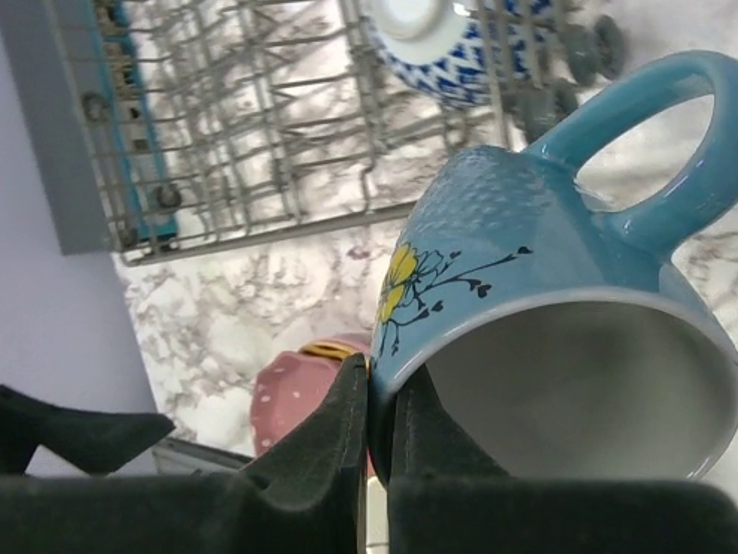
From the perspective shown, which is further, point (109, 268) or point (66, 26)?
point (109, 268)

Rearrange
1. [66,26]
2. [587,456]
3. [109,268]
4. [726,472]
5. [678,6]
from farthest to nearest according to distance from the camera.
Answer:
[109,268] → [66,26] → [726,472] → [678,6] → [587,456]

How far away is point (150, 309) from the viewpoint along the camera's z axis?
31.61 inches

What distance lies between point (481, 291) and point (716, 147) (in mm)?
51

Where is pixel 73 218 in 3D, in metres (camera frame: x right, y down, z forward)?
(-0.388, -0.077, 0.805)

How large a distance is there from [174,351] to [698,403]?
73.1 cm

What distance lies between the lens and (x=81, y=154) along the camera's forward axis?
72.9 cm

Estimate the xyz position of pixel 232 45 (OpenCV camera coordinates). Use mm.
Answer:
(-118, -202, 523)

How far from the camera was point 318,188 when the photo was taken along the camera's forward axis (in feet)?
1.59

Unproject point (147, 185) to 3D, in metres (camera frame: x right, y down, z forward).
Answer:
(-0.242, -0.100, 0.663)

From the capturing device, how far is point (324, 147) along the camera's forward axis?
0.47 metres

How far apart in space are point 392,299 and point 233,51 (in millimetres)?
456

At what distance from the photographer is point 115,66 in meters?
0.64

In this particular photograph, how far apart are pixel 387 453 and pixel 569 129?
4.31 inches

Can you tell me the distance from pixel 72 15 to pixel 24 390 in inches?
19.46

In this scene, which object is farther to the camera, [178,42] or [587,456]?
[178,42]

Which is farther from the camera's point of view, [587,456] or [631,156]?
[631,156]

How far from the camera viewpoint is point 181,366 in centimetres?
77.4

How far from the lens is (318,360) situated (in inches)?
17.68

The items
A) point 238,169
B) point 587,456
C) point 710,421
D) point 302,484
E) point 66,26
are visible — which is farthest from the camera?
point 66,26

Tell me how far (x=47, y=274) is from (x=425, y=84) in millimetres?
728

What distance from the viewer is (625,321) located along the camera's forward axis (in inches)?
5.73

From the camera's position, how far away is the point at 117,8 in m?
0.65
